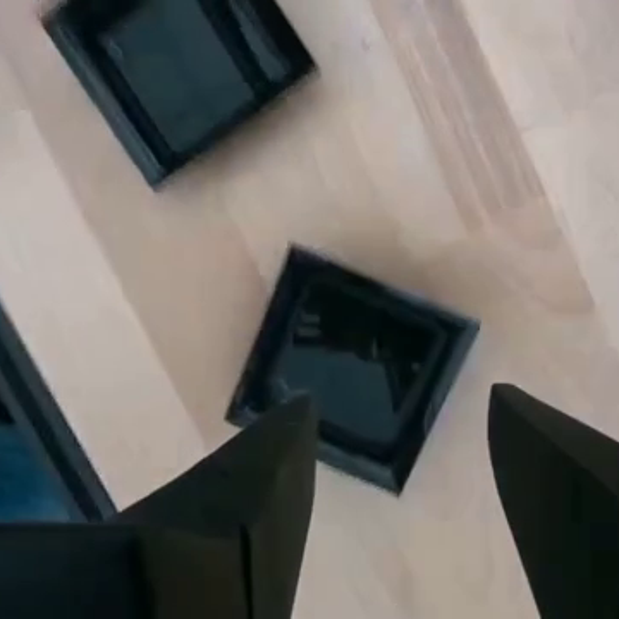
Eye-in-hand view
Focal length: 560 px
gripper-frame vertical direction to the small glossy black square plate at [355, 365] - Down.
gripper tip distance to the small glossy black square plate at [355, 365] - 70mm.
